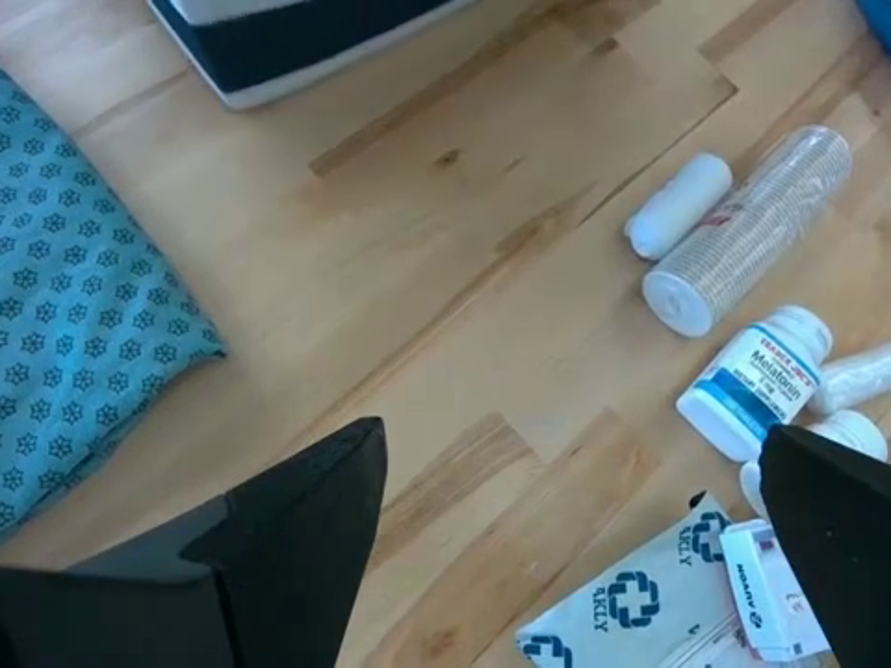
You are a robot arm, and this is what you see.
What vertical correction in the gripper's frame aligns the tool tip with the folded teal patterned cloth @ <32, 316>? down 1.1 inches
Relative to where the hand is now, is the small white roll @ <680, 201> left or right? right
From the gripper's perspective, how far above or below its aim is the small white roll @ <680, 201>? up 0.4 inches
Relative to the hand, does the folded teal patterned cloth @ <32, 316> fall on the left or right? left
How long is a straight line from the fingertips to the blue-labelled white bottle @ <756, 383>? 9.4 inches
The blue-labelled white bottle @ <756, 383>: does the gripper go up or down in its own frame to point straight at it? down
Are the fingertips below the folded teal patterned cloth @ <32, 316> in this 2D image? yes
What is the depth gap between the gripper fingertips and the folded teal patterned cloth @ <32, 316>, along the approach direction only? 6.5 inches
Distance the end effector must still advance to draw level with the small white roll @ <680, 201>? 10.7 inches
